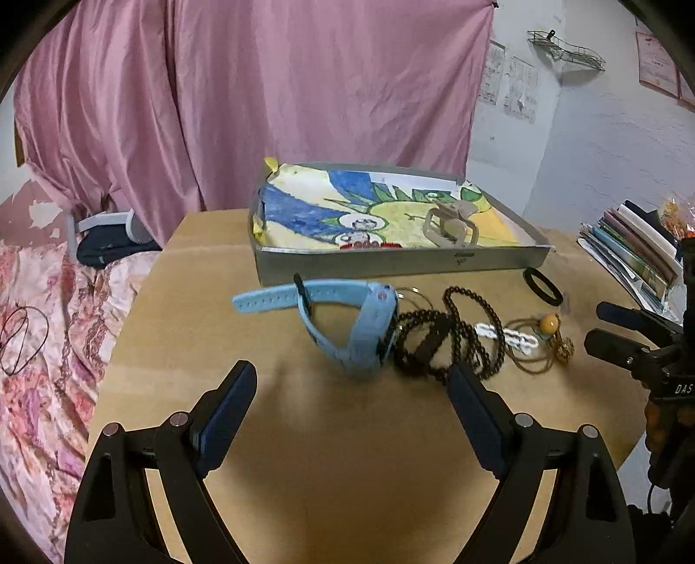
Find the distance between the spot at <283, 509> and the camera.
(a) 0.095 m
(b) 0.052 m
a
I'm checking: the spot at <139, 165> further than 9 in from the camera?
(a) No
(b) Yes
b
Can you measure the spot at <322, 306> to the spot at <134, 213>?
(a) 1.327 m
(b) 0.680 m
b
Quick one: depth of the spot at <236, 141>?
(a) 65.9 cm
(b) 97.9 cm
a
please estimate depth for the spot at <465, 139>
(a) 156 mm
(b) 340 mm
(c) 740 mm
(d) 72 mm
c
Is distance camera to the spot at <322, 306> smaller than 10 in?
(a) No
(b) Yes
b
